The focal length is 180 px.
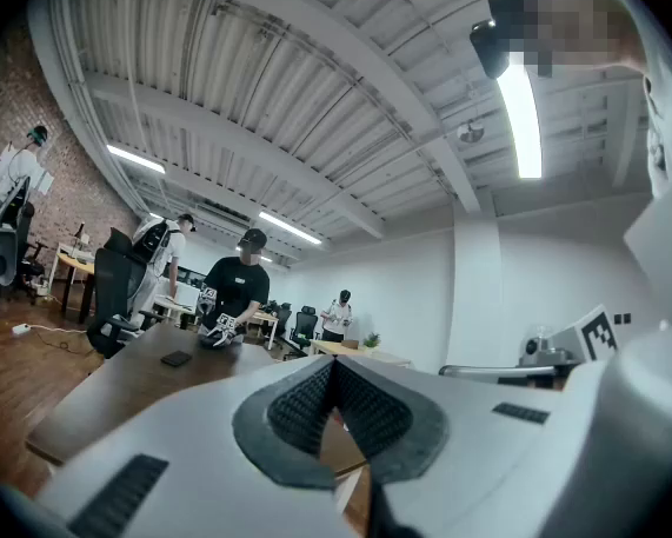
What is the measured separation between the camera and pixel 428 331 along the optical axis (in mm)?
2084

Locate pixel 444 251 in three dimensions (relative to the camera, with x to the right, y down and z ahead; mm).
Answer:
(1479, -237, 2215)

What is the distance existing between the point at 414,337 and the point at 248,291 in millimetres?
2092

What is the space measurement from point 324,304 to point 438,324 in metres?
2.417

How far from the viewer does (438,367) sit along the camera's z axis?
1832 mm

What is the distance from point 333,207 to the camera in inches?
101.85

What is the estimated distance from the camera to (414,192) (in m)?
2.330

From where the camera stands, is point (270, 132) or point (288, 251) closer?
point (270, 132)

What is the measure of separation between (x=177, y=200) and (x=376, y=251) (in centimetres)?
477.8

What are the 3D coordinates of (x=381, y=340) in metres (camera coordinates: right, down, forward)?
(0.700, 1.096, 2.567)

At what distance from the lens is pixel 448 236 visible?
7.256ft

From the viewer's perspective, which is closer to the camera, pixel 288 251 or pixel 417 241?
pixel 417 241

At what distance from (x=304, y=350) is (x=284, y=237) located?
3016 mm

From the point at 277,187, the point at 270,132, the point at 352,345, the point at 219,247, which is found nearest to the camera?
the point at 270,132

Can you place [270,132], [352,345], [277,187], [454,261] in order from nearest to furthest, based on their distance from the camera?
[270,132] → [454,261] → [352,345] → [277,187]

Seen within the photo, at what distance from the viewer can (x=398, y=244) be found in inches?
112.32

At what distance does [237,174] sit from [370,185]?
2.254m

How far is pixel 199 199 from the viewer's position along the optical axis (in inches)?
134.84

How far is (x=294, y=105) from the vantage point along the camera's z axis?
4.676 feet

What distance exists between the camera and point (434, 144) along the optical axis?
1213 mm

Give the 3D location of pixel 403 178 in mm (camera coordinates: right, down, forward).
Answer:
(903, -1211, 2145)

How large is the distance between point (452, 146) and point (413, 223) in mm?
1512

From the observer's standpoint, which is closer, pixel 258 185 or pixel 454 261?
pixel 454 261
